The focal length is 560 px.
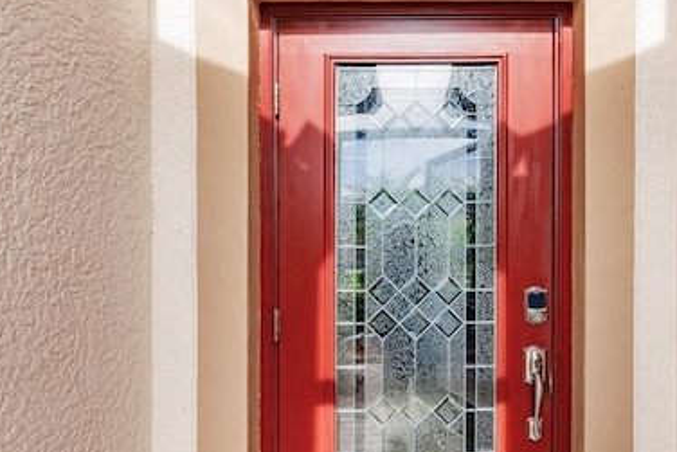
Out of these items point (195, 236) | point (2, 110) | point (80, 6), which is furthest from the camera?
point (195, 236)

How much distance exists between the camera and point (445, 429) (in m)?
1.65

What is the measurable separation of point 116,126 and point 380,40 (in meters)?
0.79

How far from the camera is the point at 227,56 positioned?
1.72 metres

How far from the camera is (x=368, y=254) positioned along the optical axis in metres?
1.72

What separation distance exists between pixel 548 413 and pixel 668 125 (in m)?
0.91

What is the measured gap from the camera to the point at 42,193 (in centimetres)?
124

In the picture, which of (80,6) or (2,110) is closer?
(2,110)

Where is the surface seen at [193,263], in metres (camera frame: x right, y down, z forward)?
(-0.40, 0.11, 1.68)

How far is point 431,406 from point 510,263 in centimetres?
50

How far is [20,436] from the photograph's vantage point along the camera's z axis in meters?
1.13

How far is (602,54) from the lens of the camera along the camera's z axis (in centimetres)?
156

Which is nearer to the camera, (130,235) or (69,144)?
(69,144)

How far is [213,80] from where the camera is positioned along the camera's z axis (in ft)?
5.64

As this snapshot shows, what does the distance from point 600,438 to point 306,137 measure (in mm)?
1241

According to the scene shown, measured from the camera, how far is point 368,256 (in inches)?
67.6

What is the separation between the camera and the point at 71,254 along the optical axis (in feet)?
4.34

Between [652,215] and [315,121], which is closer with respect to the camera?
[652,215]

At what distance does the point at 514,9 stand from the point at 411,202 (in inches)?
25.8

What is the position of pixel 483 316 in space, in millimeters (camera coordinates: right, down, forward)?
(444, 275, 1649)

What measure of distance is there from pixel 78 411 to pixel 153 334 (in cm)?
38

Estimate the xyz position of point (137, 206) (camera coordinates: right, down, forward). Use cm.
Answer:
(-53, -4, 162)

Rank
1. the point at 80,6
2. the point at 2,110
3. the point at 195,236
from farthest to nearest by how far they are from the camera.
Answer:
the point at 195,236 > the point at 80,6 > the point at 2,110
